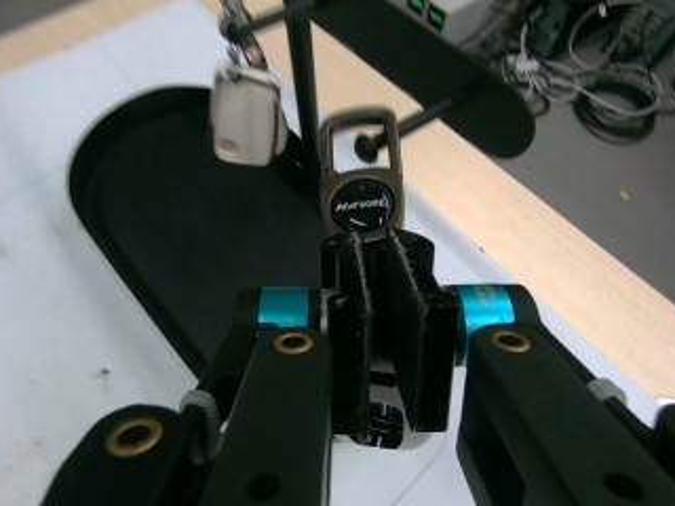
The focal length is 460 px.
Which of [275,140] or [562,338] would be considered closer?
[275,140]

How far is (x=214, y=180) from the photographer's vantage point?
343 millimetres

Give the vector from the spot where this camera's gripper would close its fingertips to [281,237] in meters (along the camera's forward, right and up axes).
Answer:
(0.210, -0.045, 0.018)

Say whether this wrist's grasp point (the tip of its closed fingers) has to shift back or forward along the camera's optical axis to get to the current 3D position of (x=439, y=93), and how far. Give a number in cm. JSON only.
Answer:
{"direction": "forward", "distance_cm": 3.6}

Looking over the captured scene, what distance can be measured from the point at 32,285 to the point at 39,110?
0.553 feet

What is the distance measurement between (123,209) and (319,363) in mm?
306

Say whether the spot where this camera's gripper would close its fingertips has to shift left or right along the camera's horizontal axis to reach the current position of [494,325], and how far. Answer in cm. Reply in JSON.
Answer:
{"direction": "right", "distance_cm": 2.1}

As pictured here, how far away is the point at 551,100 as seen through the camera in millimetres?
1293

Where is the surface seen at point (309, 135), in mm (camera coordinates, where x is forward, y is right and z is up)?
(283, -18, 72)

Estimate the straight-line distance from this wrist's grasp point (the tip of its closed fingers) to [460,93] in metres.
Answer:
0.07

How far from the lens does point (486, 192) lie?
1.207ft

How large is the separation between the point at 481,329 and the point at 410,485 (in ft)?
0.69

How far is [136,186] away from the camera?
0.34m

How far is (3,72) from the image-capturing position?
0.41 meters

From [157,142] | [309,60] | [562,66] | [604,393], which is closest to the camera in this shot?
[604,393]

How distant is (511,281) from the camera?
0.32 metres

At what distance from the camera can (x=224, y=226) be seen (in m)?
0.33

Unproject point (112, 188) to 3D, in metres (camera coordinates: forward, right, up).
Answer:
(0.337, -0.168, 0.048)

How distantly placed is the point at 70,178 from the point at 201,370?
0.17m

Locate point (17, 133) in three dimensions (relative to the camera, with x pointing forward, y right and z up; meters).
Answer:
(0.366, -0.262, 0.098)

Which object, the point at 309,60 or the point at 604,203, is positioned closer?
the point at 309,60

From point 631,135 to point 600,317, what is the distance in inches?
44.81

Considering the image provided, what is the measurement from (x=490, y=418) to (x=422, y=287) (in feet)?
0.09

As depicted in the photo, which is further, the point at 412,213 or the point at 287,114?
the point at 287,114

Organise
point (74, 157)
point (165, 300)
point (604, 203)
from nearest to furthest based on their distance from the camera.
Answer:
point (165, 300) < point (74, 157) < point (604, 203)

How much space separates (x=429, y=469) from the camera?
257 mm

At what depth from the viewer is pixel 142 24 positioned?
43.5cm
